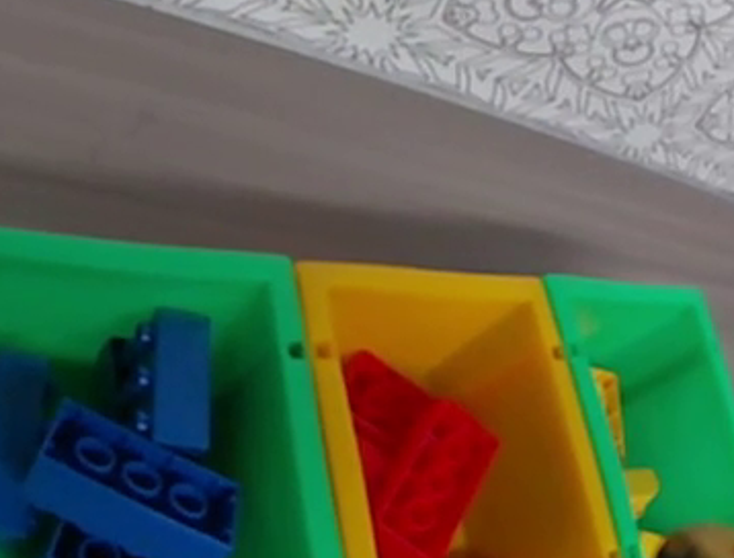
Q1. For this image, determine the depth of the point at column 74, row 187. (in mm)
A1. 352 mm

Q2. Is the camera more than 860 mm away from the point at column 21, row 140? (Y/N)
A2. N

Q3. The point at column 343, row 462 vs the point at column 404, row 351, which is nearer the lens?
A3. The point at column 343, row 462

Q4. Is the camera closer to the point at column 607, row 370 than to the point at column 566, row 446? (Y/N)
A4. N

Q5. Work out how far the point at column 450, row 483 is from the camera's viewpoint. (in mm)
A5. 328 mm

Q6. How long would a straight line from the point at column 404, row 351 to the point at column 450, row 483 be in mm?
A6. 68 mm

